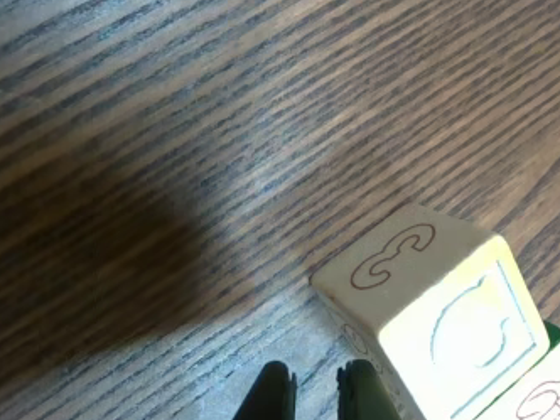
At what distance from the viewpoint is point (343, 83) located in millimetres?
112

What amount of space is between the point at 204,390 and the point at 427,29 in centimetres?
9.0

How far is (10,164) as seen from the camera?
9.5cm

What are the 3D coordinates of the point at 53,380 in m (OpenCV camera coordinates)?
(-0.042, 0.032, 0.105)

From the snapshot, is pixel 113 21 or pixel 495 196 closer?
pixel 113 21

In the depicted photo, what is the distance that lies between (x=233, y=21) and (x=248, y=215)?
0.037 meters

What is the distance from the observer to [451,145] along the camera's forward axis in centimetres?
12.3

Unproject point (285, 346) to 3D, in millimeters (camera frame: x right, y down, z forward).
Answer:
(1, 30, 120)

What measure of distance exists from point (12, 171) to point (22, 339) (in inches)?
1.21

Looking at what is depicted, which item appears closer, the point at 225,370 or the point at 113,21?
the point at 113,21

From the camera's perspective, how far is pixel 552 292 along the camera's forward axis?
0.143m

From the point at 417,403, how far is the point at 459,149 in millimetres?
58

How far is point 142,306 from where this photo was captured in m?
0.108

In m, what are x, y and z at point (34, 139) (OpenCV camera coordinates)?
(-0.042, -0.012, 0.095)

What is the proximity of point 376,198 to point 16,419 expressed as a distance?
83 mm

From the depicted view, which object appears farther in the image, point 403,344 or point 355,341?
point 355,341

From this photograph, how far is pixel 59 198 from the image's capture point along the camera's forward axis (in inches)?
3.89

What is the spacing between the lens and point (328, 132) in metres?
0.113

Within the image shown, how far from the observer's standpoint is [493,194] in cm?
13.0

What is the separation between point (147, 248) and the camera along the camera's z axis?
0.106 m

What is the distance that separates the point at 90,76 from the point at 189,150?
2.1cm
